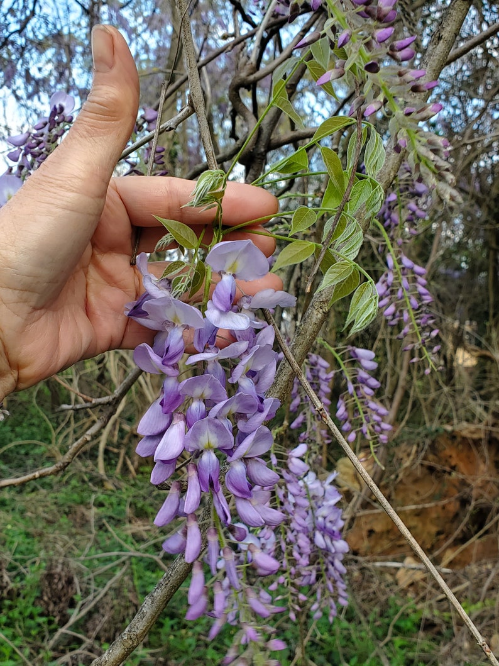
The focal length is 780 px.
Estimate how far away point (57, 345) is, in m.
0.443
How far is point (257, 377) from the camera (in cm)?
34.3
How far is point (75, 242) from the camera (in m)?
0.412
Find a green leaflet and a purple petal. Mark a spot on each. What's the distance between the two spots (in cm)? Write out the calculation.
Green leaflet: at (362, 307), depth ≈ 33.6 cm
Purple petal: at (238, 260), depth ≈ 34.0 cm
Offset in the image plane ≈ 5.8 cm
Depth offset = 34.0 − 33.6 = 0.4 cm
Distance = √(offset in the image plane² + depth offset²) = √(5.8² + 0.4²) = 5.8 cm
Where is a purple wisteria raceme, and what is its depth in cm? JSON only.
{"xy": [215, 430], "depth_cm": 31.3}
